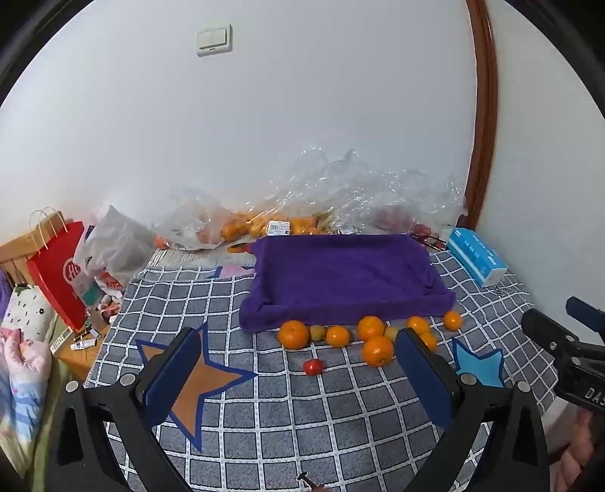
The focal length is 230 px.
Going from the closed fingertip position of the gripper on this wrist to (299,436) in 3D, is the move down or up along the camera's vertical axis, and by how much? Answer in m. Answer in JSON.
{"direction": "down", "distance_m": 0.155}

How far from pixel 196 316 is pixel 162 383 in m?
0.313

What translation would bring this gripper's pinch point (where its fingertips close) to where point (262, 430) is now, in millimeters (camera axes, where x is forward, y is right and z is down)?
(78, -40, 151)

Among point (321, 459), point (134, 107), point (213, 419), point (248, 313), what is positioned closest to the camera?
point (321, 459)

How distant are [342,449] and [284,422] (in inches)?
2.81

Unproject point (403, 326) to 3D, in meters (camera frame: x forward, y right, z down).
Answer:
(0.335, 0.168, 0.102)

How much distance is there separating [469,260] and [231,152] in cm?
62.5

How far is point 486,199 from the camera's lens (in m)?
0.564

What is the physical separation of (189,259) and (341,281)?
1.080 ft

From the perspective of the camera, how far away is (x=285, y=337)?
0.985 ft

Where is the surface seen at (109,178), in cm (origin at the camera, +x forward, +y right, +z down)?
(48.7, -56.6, -25.2)

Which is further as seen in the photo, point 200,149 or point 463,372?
point 200,149

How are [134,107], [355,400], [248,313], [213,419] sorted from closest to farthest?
[213,419] → [355,400] → [248,313] → [134,107]

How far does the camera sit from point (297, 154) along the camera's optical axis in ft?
1.772

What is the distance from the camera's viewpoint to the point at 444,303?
0.338 metres

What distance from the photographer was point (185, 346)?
0.086 meters

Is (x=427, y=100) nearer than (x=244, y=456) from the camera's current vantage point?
No

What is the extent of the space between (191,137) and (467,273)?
730 mm

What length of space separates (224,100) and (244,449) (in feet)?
2.148

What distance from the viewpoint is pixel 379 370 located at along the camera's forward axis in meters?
0.276

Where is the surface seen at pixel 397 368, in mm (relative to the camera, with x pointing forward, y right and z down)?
(276, 137, 146)

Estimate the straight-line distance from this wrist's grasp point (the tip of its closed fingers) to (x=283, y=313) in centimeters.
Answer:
20.1

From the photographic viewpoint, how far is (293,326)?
307 mm

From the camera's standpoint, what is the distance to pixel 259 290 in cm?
35.6

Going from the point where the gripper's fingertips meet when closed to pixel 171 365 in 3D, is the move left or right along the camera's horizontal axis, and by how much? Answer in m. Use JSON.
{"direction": "left", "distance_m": 0.049}

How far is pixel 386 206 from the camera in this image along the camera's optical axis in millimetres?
481

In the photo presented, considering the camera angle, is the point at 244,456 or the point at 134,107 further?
the point at 134,107
